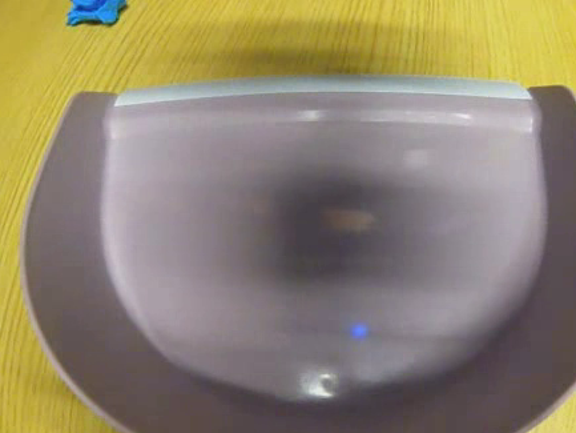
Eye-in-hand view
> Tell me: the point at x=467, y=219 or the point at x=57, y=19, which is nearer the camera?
the point at x=467, y=219
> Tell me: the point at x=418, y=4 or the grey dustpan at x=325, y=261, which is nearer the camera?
the grey dustpan at x=325, y=261
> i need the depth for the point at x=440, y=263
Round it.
about 0.16 m
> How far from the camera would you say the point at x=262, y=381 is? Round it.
about 0.15 m
